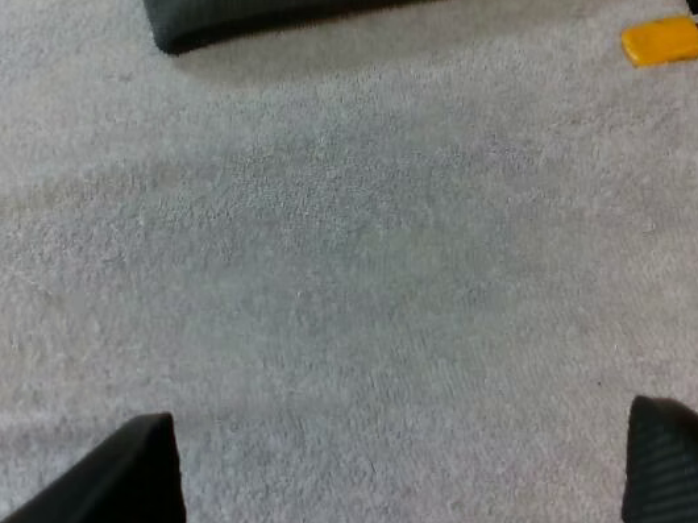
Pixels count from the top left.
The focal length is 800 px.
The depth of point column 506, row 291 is 31.7cm.
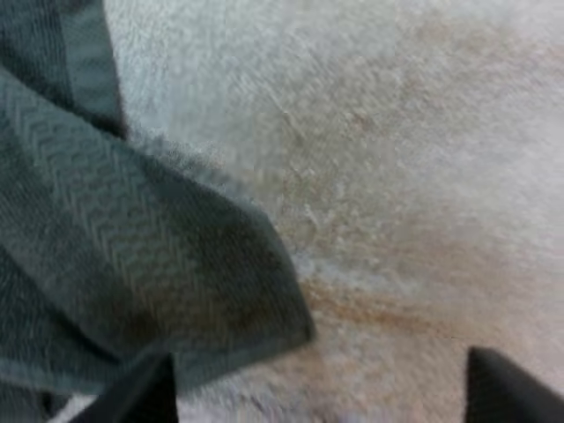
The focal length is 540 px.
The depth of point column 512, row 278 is 25.0cm.
